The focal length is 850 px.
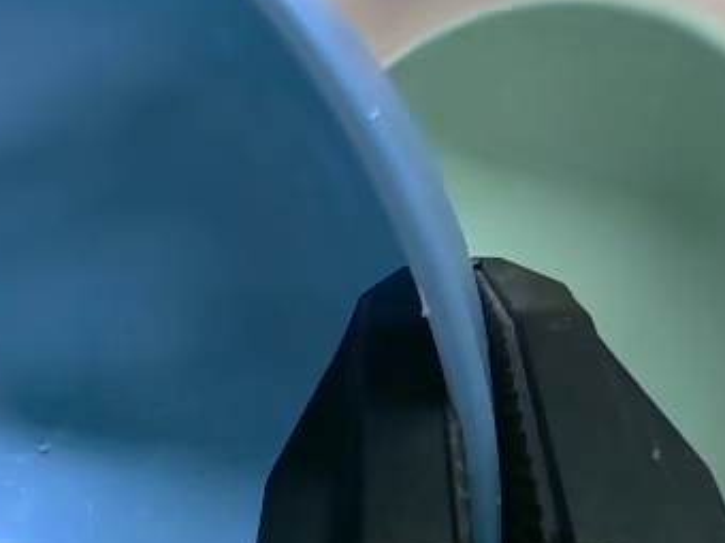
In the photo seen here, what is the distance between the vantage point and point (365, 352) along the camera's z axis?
0.234ft

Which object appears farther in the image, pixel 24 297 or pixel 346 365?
pixel 24 297

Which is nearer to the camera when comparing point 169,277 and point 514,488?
point 514,488

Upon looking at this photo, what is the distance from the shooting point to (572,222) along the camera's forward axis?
0.759ft

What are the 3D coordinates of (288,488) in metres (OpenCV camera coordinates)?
(-0.005, 0.016, 0.064)

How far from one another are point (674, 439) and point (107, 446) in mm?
106

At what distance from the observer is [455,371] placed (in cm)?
6.7

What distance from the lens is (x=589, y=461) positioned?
6.3 centimetres

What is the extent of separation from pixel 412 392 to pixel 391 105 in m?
0.023

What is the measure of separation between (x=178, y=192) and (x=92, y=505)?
61mm

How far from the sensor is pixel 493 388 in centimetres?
7.1

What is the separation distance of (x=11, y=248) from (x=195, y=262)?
0.037 metres

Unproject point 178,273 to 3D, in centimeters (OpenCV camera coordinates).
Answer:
(-2.7, 0.0, 12.6)

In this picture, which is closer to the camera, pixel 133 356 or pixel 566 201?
pixel 133 356

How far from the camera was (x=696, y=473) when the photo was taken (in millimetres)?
63

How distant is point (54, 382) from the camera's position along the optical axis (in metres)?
0.146

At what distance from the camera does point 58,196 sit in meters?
0.129

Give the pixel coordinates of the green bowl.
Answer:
(632, 192)
